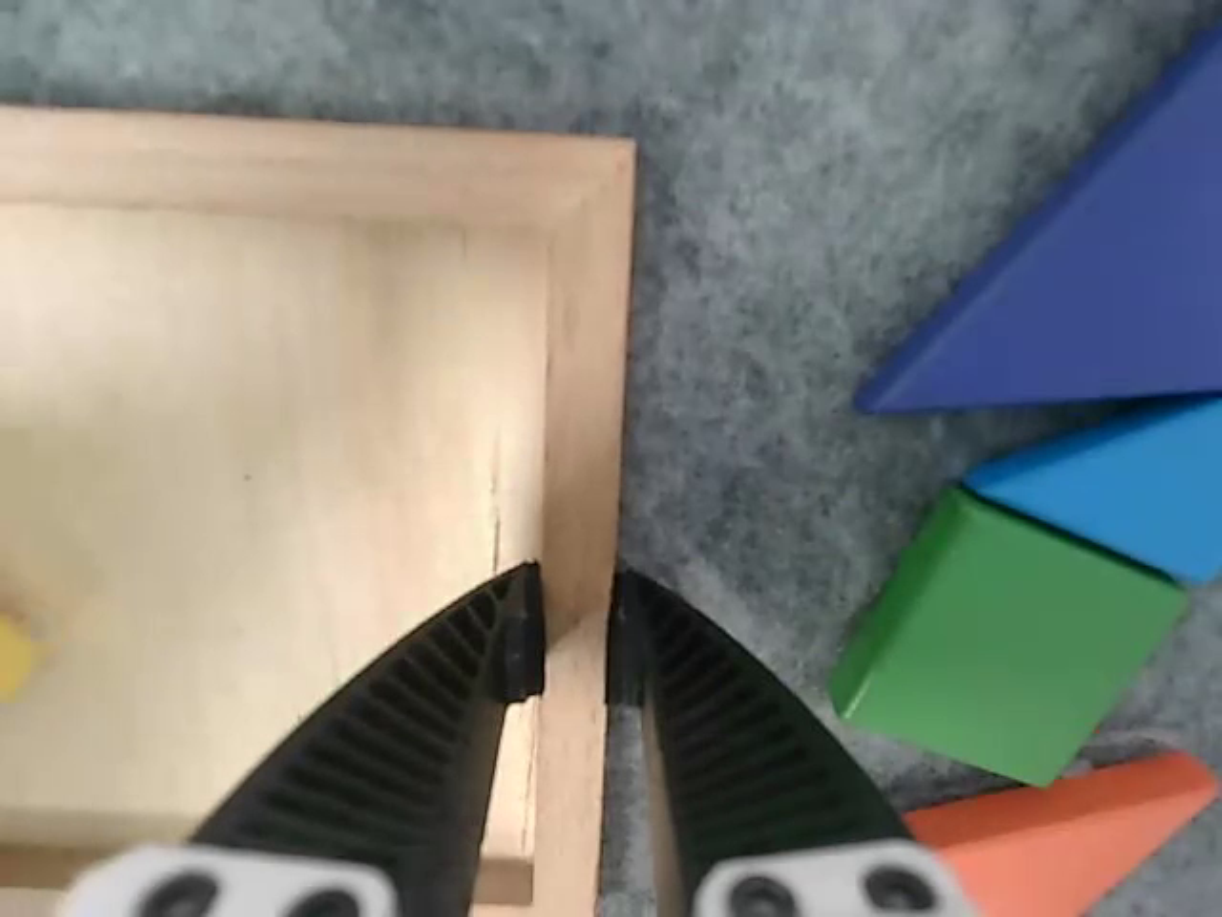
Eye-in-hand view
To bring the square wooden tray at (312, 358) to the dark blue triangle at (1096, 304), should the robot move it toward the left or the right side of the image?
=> right
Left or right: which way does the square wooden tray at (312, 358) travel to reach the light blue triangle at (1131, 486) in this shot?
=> right
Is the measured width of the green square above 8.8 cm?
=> No.
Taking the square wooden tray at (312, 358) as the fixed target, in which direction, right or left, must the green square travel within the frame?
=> left
